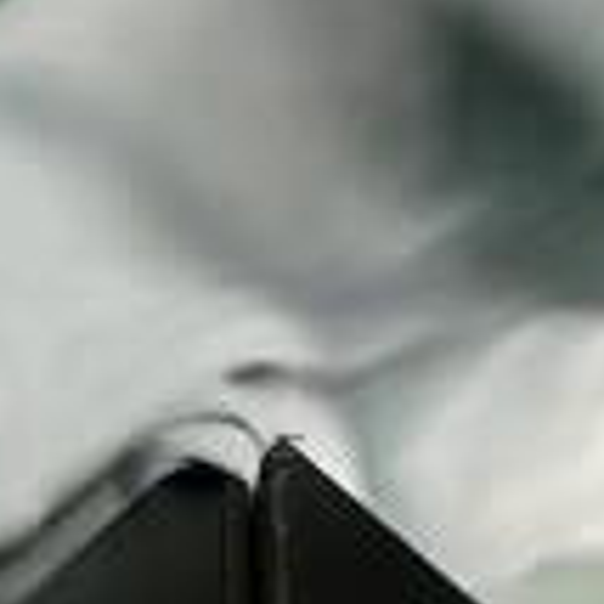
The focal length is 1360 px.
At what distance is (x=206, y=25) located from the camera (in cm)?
20.4

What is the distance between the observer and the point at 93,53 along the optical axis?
195 mm

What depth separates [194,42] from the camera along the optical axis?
204 mm

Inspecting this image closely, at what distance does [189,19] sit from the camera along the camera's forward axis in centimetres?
20.2

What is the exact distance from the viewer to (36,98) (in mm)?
192
